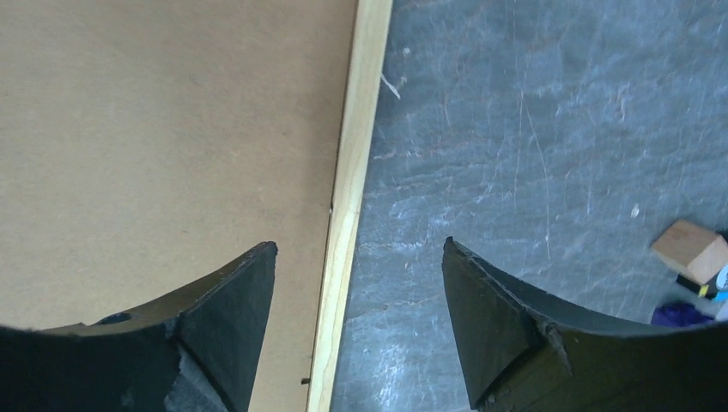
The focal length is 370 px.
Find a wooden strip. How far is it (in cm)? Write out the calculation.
Position in the image: (352, 148)
Edge pixels: (332, 203), (360, 207)
Size in pixels = sqrt((360 - 332)**2 + (207 - 203)**2) = 28 px
Real size ~ 1.5 cm
Distance = focal length * real size / size in pixels = 370 * 1.5 / 28 = 19.8 cm
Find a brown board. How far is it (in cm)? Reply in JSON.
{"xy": [172, 98], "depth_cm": 17.6}
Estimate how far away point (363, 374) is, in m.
0.281
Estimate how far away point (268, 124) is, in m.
0.189
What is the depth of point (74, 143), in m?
0.175
